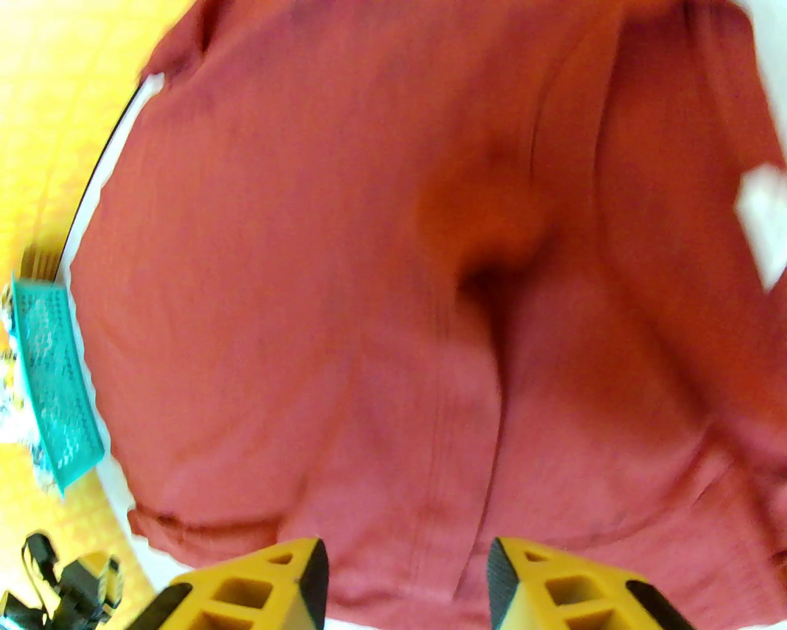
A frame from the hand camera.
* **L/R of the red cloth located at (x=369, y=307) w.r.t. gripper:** left
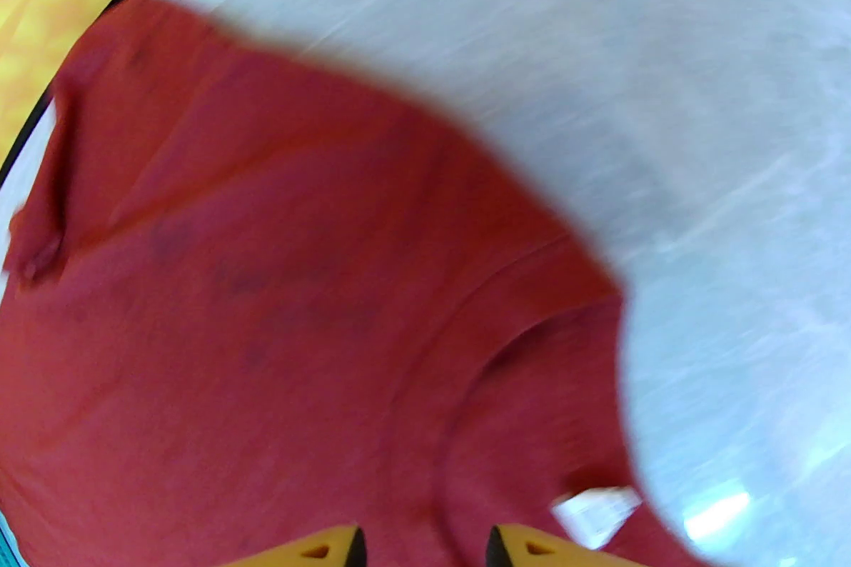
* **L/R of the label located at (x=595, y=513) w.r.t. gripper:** right
